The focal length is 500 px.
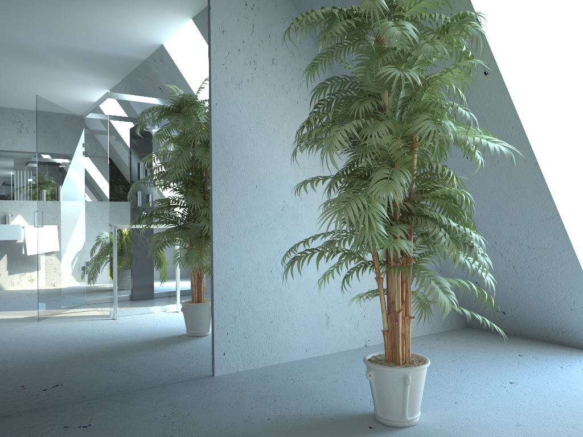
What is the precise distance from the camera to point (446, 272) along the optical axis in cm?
383

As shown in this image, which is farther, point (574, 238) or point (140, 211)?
point (574, 238)

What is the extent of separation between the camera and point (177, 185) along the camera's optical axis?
2753 millimetres

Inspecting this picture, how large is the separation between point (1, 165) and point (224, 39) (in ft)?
4.48

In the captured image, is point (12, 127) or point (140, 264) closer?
point (12, 127)

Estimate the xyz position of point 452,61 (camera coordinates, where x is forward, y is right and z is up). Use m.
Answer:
(2.66, 0.85, 0.83)

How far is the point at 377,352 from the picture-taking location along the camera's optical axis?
7.56ft

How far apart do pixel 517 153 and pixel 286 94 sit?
4.56 feet

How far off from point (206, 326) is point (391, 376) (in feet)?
3.85

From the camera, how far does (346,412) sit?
2276 millimetres

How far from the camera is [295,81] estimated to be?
3.18 m

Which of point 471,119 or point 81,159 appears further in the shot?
point 81,159

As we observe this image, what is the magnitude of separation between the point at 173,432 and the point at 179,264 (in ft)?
3.06

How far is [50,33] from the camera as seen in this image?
241 cm

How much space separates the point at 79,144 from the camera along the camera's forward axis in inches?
97.5

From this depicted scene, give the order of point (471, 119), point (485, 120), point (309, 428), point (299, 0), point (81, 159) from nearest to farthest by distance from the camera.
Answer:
point (471, 119), point (309, 428), point (81, 159), point (485, 120), point (299, 0)

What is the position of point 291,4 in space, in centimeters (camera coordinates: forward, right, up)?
(317, 0, 135)

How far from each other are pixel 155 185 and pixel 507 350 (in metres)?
2.47

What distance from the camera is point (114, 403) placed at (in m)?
2.42

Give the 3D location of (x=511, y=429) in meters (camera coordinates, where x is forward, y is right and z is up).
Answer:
(2.06, 0.90, -0.86)

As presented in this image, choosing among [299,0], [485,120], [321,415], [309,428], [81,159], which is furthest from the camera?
[299,0]

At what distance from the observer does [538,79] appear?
2.71 meters

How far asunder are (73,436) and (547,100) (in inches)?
112
